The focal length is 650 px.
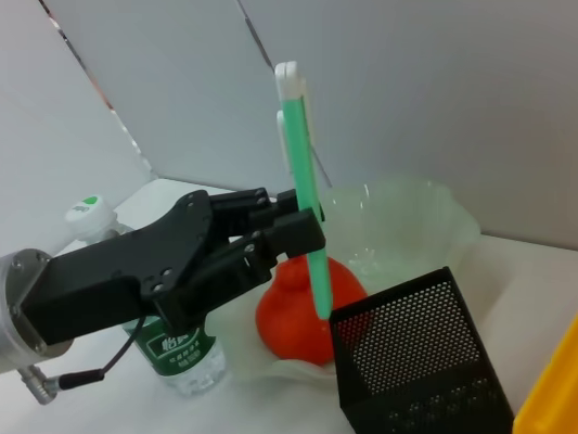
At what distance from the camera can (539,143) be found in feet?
1.44

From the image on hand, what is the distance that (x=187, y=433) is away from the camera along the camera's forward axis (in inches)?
19.71

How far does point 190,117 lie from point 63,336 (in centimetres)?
47.4

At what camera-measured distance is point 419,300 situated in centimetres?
35.8

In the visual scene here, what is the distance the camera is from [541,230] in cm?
49.0

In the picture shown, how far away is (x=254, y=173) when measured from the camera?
75.2 centimetres

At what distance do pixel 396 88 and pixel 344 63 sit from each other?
50mm

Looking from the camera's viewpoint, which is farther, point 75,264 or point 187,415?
point 187,415

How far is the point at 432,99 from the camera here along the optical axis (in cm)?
47.9

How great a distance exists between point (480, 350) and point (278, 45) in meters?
0.35

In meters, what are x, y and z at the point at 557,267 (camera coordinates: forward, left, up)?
(0.473, -0.190, -0.036)

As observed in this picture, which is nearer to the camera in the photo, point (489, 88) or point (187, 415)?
point (489, 88)

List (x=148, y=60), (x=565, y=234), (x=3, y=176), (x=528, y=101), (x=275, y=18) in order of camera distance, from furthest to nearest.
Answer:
(x=3, y=176) > (x=148, y=60) > (x=275, y=18) > (x=565, y=234) > (x=528, y=101)

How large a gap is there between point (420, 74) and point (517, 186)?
106 millimetres

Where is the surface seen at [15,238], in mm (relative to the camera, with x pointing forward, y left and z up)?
(873, 363, -28)

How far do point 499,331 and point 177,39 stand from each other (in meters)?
0.43

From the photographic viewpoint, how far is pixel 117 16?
73.2cm

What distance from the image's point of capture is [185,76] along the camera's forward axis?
0.71m

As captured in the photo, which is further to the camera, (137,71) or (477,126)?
(137,71)

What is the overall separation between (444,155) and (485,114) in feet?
0.20

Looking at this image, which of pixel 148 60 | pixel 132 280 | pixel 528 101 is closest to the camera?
pixel 132 280

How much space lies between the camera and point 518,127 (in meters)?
0.44

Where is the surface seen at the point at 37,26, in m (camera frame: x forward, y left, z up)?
(0.843, 0.324, 0.245)
